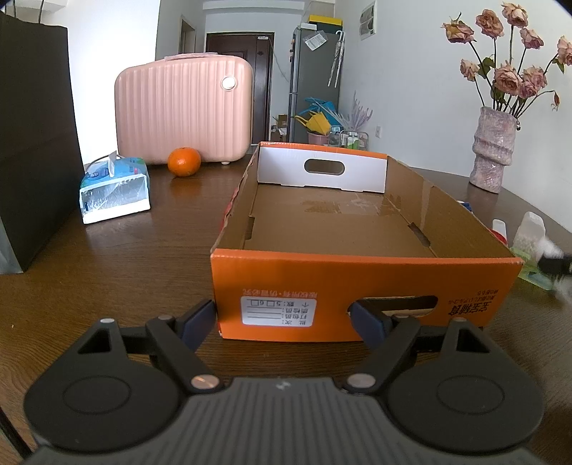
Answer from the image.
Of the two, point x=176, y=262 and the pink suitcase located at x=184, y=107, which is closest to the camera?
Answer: Point x=176, y=262
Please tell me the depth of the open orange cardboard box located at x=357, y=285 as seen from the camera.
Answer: 13.6 cm
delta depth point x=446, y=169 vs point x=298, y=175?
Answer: 69.5 cm
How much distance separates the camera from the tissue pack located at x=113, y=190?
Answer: 29.7 cm
